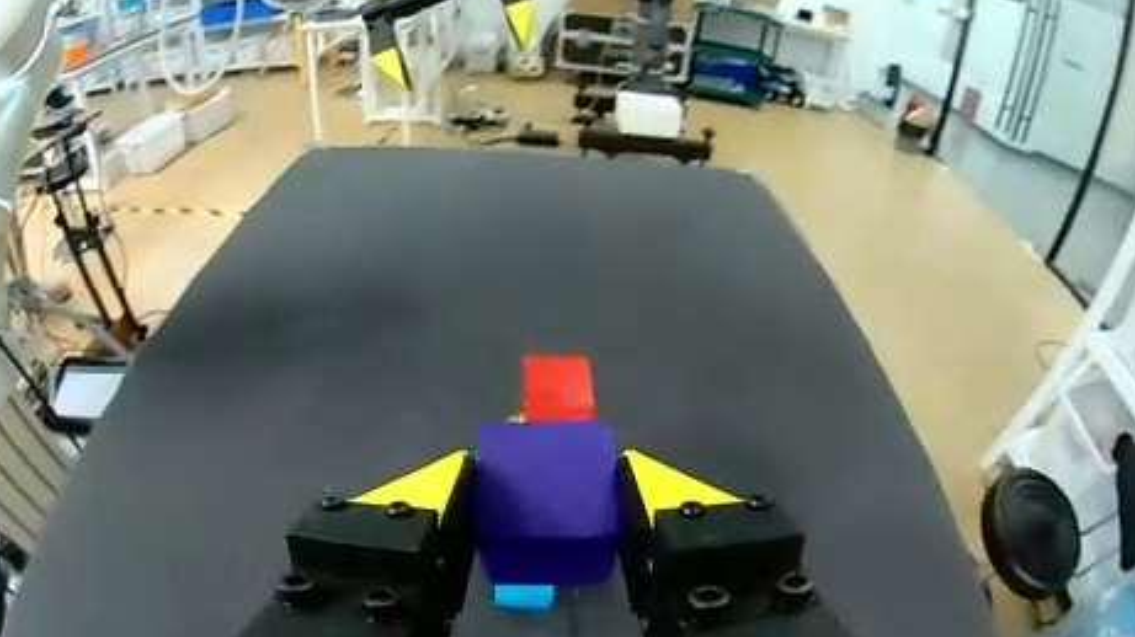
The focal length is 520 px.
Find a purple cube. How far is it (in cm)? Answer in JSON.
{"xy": [547, 522], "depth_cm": 9.2}
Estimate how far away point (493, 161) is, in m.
0.694
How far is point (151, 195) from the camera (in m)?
2.012
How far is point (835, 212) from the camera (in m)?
2.356
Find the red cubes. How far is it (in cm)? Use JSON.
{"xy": [557, 387], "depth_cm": 23.2}
